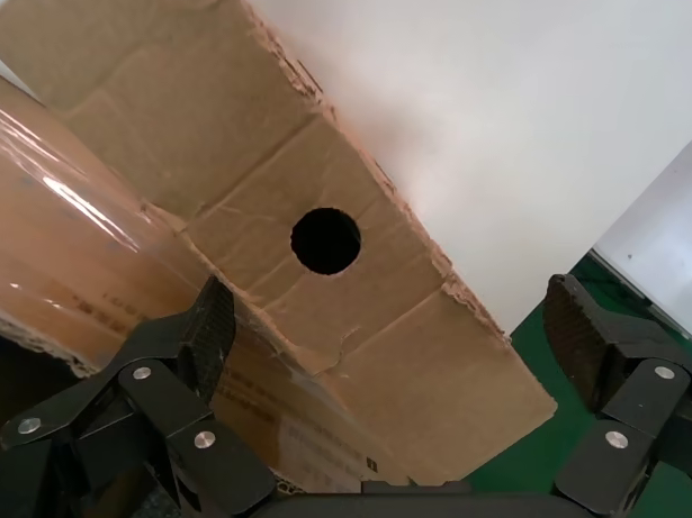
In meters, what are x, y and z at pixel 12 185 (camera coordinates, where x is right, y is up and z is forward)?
(-0.152, 0.033, 0.223)

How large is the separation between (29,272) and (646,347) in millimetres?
209

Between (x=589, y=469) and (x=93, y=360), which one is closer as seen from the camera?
(x=589, y=469)

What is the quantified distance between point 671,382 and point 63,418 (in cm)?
12.4

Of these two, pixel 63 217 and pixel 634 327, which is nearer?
pixel 634 327

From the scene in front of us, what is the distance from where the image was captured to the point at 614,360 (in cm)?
11.9

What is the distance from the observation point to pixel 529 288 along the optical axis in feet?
1.305

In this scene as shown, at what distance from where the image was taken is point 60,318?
183 mm

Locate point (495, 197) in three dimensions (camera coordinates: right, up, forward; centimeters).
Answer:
(11.2, 4.6, 36.4)

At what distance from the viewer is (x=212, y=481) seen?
0.256 ft

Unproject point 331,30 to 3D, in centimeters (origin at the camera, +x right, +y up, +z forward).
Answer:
(-0.9, 14.2, 30.5)

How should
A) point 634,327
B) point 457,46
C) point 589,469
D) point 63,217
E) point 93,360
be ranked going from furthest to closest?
point 457,46
point 63,217
point 93,360
point 634,327
point 589,469

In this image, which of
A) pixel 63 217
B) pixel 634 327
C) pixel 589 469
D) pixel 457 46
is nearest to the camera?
pixel 589 469

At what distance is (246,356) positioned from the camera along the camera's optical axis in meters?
0.252

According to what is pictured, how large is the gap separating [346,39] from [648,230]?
2.154 feet

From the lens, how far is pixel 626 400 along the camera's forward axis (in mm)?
95

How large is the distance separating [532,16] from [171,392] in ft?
1.072

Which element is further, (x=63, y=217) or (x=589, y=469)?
(x=63, y=217)

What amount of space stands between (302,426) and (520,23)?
284mm

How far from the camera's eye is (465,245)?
0.376m

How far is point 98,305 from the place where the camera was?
20.4 cm

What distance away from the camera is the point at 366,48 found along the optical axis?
31.2cm

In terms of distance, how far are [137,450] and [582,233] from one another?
1.216 feet
